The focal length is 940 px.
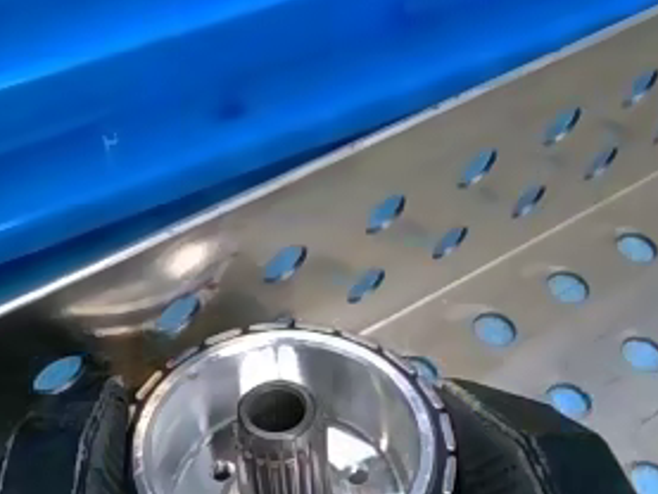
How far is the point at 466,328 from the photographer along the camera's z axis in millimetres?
137

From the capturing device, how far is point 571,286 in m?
0.145

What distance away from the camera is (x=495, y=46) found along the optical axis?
0.473 feet

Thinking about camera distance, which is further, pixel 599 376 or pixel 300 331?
pixel 599 376

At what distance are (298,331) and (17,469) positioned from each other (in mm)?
35

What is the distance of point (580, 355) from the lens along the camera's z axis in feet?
0.450

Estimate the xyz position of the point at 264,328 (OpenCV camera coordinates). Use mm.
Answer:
(-7, 9, 99)

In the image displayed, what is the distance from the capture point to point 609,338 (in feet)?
0.459

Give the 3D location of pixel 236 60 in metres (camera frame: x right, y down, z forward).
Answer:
(-0.012, -0.023, 0.115)

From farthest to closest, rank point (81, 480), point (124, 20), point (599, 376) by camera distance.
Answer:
point (599, 376) → point (124, 20) → point (81, 480)

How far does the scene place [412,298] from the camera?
0.448 feet

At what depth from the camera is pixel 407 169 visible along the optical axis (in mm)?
114

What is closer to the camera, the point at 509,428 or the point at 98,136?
the point at 509,428

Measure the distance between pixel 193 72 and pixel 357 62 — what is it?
1.16 inches

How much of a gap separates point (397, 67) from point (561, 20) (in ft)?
0.099

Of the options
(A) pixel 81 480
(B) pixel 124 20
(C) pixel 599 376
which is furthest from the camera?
(C) pixel 599 376

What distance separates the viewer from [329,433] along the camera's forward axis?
10.0cm

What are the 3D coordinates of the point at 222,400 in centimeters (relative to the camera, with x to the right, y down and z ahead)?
(-1.1, 1.6, 9.7)

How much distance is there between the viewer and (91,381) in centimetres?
10.4

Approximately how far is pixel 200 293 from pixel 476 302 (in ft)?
0.163

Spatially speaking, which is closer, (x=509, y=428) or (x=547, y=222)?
(x=509, y=428)

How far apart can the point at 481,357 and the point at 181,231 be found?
0.054 meters
